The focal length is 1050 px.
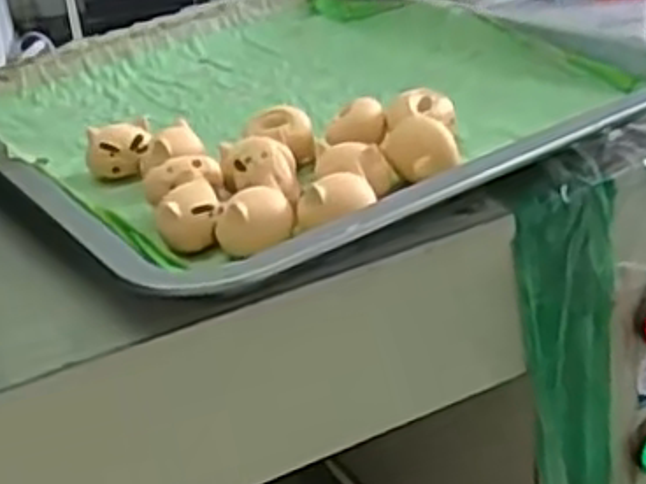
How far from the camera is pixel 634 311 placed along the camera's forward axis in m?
0.43

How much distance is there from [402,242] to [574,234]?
0.232ft

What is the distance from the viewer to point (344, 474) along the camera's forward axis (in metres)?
0.63

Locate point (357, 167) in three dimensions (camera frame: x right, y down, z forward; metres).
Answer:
(0.012, -0.027, 0.378)

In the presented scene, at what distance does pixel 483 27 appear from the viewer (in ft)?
1.72

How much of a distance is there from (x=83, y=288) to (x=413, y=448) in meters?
0.30

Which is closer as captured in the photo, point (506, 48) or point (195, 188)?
point (195, 188)

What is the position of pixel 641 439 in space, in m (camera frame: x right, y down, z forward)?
(0.138, 0.085, 0.461)

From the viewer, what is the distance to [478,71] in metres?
0.51

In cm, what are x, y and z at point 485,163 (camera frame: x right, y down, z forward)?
(5.7, -2.8, 37.3)

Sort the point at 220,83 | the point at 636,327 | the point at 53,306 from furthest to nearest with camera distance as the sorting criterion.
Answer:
the point at 220,83
the point at 636,327
the point at 53,306

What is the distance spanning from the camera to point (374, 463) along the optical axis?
62.5 centimetres

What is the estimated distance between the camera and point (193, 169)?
391 millimetres

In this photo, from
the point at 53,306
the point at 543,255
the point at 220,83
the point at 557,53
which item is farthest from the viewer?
the point at 220,83

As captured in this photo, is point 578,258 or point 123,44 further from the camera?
point 123,44

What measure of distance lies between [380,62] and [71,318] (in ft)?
0.81

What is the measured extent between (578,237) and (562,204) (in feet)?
0.05

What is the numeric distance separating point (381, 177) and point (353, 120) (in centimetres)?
5.1

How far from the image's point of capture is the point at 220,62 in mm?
584

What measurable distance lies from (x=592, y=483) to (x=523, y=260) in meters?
0.12

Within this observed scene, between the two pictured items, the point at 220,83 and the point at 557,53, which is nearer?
the point at 557,53

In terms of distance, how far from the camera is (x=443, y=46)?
53.3 cm

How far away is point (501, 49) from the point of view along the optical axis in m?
0.51
